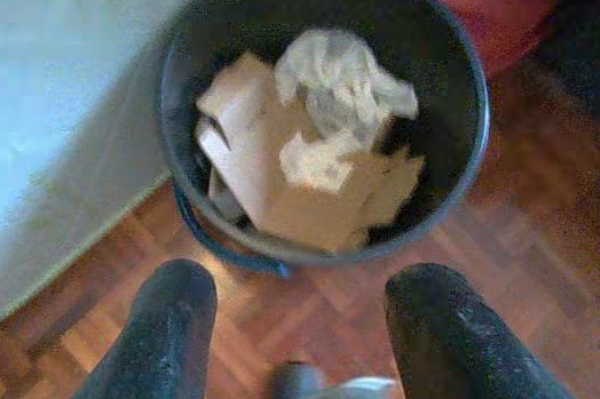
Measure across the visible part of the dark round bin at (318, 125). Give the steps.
True size ≈ 29.5 cm
Endpoints: (160, 125), (488, 125)
Size in pixels = 488 - 160 = 328 px
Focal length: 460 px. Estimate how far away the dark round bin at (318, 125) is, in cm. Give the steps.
Depth = focal length * true size / size in pixels = 460 * 29.5 / 328 = 41.4 cm
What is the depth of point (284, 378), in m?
0.631
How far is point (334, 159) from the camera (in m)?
0.516
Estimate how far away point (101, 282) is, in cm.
66.0
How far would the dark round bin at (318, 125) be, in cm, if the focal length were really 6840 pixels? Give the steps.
Depth = focal length * true size / size in pixels = 6840 * 29.5 / 328 = 615.2 cm
